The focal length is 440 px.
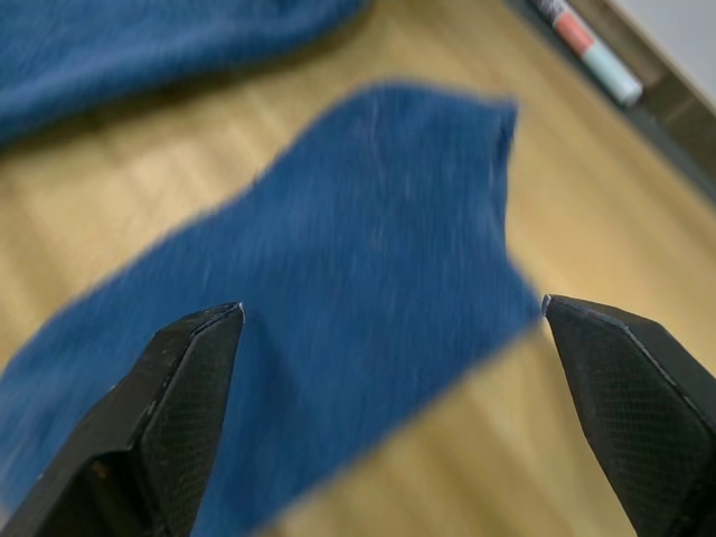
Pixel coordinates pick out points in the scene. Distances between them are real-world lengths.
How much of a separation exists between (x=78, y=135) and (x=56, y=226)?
1.29 inches

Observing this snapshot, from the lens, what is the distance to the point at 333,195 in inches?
5.16

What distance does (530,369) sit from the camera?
0.382 ft

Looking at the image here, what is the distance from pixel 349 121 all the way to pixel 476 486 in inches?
4.51

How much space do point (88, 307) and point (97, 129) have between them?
0.063 metres

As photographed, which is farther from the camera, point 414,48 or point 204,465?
point 414,48

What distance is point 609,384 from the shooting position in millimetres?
80

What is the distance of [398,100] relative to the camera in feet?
0.493

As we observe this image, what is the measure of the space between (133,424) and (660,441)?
7.6cm

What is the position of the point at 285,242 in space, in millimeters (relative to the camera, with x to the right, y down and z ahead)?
(-20, -7, 122)

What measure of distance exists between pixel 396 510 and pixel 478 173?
0.323ft

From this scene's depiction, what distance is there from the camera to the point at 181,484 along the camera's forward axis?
0.223 ft

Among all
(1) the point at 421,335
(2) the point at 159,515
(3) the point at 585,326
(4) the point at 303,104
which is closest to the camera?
(2) the point at 159,515

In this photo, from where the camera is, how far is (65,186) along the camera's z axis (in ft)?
0.431

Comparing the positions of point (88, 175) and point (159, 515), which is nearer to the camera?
point (159, 515)

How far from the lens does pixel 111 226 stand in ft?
0.415

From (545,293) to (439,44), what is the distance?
106 millimetres

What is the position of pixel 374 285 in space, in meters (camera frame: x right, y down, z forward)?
(0.004, 0.005, 0.119)

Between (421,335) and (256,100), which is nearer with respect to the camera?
(421,335)

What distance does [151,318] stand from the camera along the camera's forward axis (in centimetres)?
11.2

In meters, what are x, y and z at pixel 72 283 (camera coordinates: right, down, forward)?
(-0.078, 0.005, 0.118)

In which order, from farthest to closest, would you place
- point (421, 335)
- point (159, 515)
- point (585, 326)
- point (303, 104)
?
point (303, 104) → point (421, 335) → point (585, 326) → point (159, 515)

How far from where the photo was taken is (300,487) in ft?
0.334
